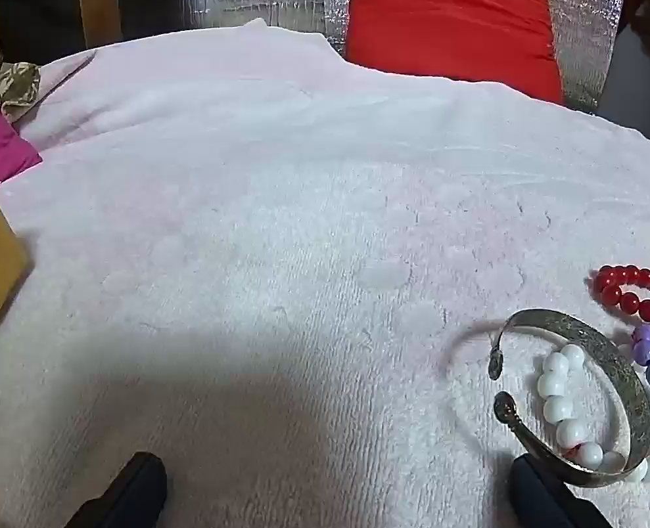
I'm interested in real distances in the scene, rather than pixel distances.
### How much distance lies between pixel <271, 250> and pixel <2, 376>, point to point? Round it.
13 cm

### Determine whether pixel <645, 311> is located at a distance greater than 9.8 cm from the camera.
Yes

### What's the 3D distance pixel <645, 311> to pixel <251, 126>? Round it.
31 cm

### Tell me how far into the scene pixel <91, 478> sits, measured from the camera. Round it.
9 cm

### Does the camera see pixel <148, 496> from a shorter distance than pixel <2, 376>?
Yes

### Of the two, pixel <251, 126> and pixel <287, 391>, which one is farther back?
Pixel <251, 126>

### camera to pixel <271, 250> distance pls
Round it.
18 cm

